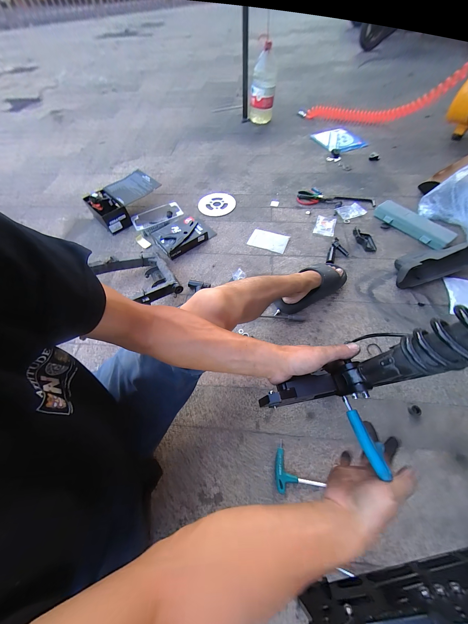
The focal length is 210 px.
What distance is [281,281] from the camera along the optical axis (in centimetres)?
55.3

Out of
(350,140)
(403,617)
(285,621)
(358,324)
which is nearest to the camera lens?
(403,617)

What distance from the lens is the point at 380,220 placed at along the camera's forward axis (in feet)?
2.846

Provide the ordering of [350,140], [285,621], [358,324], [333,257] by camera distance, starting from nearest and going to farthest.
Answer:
[285,621] → [358,324] → [333,257] → [350,140]

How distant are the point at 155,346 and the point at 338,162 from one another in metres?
1.360

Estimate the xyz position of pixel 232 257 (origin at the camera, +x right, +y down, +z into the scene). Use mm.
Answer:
(-5, -207, 800)

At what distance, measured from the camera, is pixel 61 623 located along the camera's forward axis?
15.0cm

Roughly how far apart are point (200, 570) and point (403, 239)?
3.475ft

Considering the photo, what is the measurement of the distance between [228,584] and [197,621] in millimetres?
32

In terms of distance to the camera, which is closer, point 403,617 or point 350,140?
point 403,617

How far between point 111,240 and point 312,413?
0.937m

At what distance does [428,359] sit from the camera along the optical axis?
0.683 feet

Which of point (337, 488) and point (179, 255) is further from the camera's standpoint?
point (179, 255)

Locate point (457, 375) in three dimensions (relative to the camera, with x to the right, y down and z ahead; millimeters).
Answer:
(591, 167, 554)

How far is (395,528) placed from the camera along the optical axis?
41.9cm

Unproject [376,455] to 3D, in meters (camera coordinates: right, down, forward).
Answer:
(0.180, 0.181, 0.265)

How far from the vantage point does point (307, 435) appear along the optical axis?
507 millimetres

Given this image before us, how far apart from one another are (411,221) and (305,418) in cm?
85.2

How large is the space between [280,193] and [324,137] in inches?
27.34

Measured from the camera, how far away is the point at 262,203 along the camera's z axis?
0.949m

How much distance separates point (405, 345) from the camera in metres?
0.226

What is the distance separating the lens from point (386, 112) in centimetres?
125.8

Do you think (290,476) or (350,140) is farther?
(350,140)
